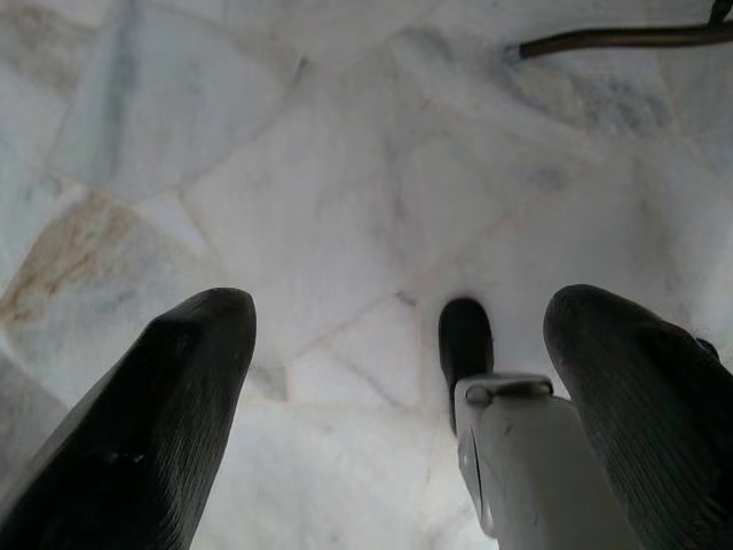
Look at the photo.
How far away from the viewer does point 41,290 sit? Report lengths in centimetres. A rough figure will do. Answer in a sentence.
The range from the camera to point 41,290 is 77 cm.
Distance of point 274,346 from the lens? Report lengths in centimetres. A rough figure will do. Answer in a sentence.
From the viewpoint of this photo, point 274,346 is 70 cm away.
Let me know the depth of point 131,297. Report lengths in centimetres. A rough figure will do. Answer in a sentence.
Measured from the camera, point 131,297 is 74 cm away.
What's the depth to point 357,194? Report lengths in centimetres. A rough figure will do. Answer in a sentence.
The distance from the camera to point 357,194 comes out to 69 cm.
